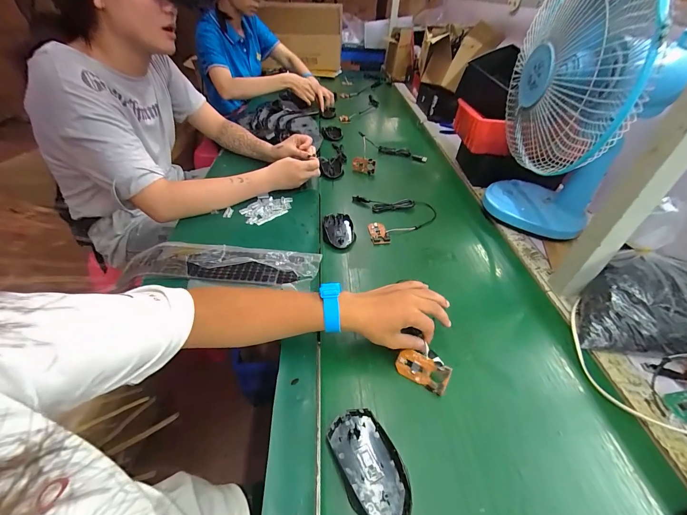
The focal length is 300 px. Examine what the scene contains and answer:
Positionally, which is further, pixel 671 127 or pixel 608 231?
pixel 608 231

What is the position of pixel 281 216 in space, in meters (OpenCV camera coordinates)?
(-0.137, -0.091, 0.676)

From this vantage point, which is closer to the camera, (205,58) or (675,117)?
(675,117)

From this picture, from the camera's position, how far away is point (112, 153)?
1.919 ft

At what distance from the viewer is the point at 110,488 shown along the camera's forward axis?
0.957 feet

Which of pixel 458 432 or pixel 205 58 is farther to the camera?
pixel 205 58

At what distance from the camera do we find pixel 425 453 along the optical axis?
1.174 ft

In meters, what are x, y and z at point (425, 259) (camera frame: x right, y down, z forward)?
(0.163, 0.004, 0.610)

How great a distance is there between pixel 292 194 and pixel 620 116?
2.009ft

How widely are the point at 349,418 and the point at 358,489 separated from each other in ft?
0.227

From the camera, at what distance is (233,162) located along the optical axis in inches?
36.34

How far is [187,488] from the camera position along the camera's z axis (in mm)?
426

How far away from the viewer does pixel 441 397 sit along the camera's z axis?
0.395 m

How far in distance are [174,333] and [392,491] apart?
0.937 ft

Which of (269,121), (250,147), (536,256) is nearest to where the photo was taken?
(536,256)

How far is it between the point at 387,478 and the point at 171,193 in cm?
65.1

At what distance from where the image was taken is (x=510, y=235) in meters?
0.673

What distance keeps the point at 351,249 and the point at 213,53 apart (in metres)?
1.008

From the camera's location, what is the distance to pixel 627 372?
43.2cm

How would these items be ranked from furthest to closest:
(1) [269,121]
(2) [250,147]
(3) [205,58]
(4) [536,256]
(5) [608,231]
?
1. (3) [205,58]
2. (1) [269,121]
3. (2) [250,147]
4. (4) [536,256]
5. (5) [608,231]

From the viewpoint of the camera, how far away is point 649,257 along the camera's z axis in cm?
51.2

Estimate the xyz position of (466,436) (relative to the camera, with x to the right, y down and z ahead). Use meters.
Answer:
(0.148, 0.216, 0.366)

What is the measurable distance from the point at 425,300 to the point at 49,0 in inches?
39.06
